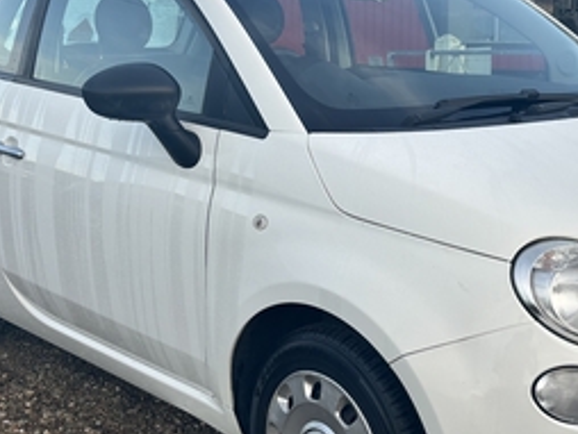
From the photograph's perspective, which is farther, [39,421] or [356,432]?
[39,421]

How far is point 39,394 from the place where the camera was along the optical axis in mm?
4138

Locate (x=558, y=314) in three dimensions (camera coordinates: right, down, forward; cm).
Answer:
(58, 21, 229)

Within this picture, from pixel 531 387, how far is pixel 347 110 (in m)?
0.94

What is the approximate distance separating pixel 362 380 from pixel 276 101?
0.81 meters

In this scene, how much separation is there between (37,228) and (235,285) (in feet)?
3.65

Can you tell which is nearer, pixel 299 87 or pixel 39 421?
pixel 299 87

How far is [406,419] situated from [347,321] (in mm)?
264

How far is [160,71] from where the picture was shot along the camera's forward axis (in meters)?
2.98

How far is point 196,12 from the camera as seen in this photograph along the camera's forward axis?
316 cm

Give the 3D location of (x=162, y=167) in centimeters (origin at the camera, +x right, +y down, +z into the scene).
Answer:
(-36, -14, 311)

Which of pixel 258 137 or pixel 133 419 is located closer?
pixel 258 137

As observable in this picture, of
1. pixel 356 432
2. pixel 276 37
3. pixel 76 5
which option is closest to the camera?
pixel 356 432

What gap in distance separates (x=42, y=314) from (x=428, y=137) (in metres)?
1.74

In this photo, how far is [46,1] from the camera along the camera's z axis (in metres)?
3.94

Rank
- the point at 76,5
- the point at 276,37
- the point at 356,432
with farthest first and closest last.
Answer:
the point at 76,5, the point at 276,37, the point at 356,432

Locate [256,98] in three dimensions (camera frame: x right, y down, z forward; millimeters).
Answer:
(-88, -316, 2890)

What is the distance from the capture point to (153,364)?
3.28 metres

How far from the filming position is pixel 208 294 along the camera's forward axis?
2.93m

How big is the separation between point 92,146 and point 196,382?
835mm

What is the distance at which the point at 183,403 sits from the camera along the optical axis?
3.18m

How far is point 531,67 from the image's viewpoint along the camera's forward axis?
3.36 m

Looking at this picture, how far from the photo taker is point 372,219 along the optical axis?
8.31ft
